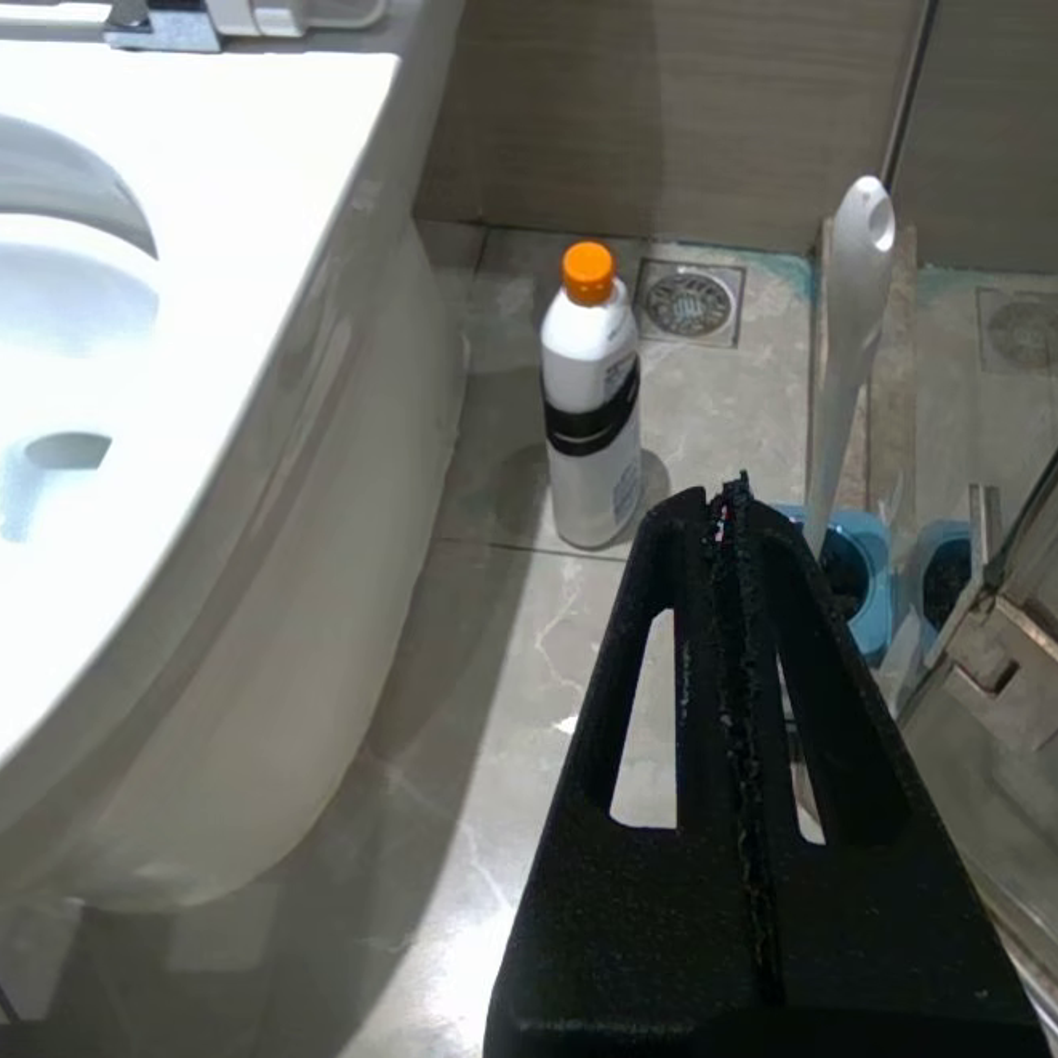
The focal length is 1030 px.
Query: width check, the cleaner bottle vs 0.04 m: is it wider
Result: yes
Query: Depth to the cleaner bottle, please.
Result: 0.686 m
